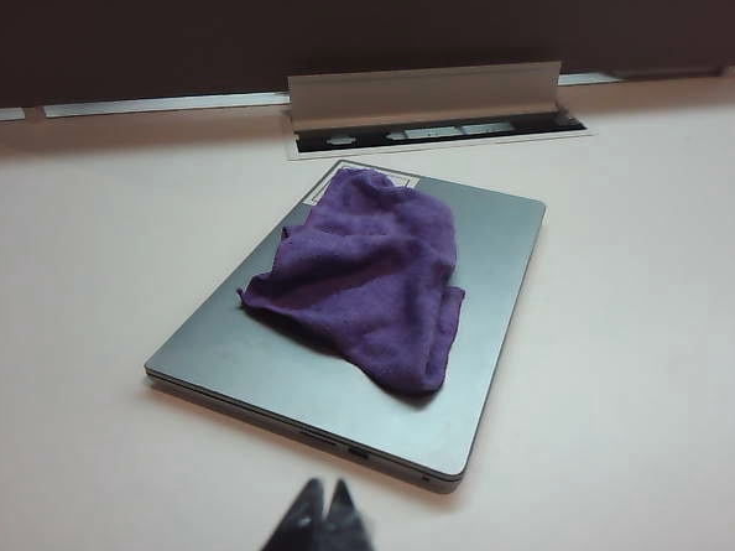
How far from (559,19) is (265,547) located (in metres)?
0.760

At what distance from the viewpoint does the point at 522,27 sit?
77.6 cm

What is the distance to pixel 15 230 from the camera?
55.1cm

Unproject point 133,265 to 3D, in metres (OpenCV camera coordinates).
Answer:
(-0.210, -0.009, 0.511)

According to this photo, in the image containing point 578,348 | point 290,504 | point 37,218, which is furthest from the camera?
point 37,218

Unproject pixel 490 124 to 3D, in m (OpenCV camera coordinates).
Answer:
(0.169, -0.207, 0.766)

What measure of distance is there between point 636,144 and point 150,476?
0.676 metres

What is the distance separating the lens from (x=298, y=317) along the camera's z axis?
15.94 inches

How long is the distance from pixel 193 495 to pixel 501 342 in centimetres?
23.2

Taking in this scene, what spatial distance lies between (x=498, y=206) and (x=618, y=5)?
43.8cm

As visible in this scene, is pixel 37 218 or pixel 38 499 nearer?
pixel 38 499

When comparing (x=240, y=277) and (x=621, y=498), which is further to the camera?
(x=240, y=277)

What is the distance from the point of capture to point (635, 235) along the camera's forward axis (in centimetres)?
56.2

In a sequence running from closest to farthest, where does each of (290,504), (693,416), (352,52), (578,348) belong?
(290,504)
(693,416)
(578,348)
(352,52)

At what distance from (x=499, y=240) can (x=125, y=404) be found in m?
0.335

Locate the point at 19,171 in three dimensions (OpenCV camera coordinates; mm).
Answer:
(-387, -116, 638)

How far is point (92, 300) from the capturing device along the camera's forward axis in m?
0.475

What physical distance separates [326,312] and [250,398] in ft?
0.265

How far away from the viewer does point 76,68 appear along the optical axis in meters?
0.710

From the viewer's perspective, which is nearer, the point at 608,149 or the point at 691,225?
the point at 691,225

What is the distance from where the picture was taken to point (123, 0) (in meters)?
0.666

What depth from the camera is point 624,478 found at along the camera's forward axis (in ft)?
1.160

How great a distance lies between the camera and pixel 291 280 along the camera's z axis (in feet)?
1.400
